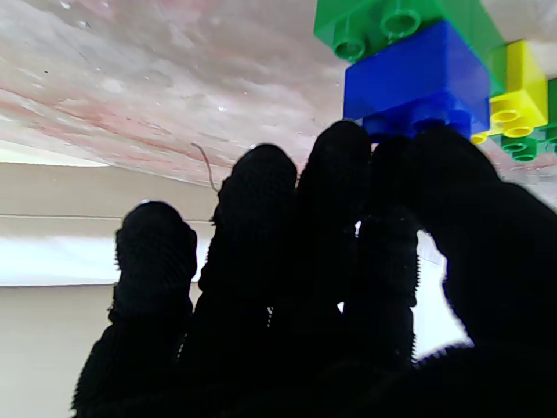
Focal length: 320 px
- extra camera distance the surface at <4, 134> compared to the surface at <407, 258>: 22.0 centimeters
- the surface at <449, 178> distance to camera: 7.4 centimeters
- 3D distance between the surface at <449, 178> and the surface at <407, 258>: 4.6 centimeters
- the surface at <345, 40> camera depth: 10.1 centimeters
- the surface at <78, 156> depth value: 36.5 centimeters
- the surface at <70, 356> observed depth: 35.3 centimeters
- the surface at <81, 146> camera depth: 33.6 centimeters
